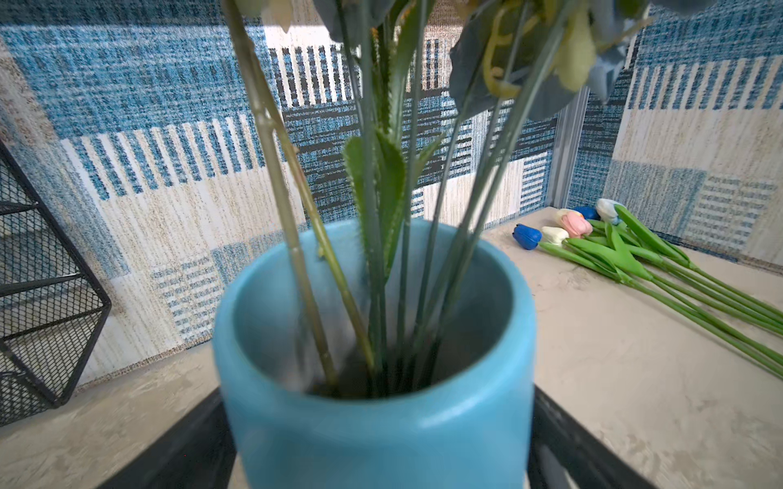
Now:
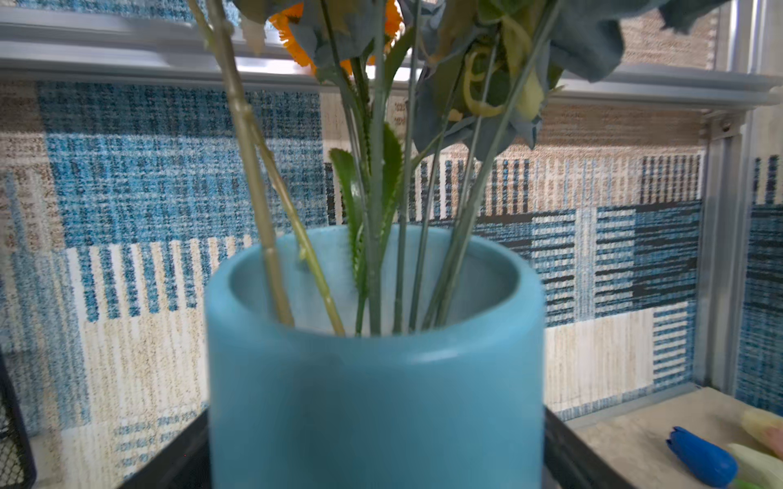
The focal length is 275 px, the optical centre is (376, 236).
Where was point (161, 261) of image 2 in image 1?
[147, 146]
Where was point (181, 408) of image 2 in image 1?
[196, 256]
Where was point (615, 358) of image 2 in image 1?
[496, 196]
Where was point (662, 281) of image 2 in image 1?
[532, 137]
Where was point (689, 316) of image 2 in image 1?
[547, 162]
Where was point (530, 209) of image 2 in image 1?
[440, 85]
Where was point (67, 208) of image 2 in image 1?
[47, 102]
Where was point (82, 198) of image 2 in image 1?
[57, 92]
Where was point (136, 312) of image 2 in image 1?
[139, 189]
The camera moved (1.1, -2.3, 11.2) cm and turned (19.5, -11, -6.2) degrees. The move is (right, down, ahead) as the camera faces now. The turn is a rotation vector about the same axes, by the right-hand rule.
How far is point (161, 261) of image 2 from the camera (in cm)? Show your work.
In image 1: (147, 146)
Lens distortion: small
With the camera's turn undone = (147, 146) rotated by (-19.5, 11, 6.2) degrees = (239, 230)
Disparity in x = 239 - 161 = 78 px
Pixels from centre = 239 - 376 = -137 px
Depth = (focal length * move right - pixels from centre * move ahead) / disparity = (275 * 1.1 - (-137) * 11.2) / 78 = (302.5 - (-1534.4)) / 78 = 1836.9 / 78 = 23.6 cm
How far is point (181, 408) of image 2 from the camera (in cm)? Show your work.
In image 1: (196, 256)
Lens distortion: small, but non-square pixels can throw off triangulation
Depth by eye ~ 25.6 cm
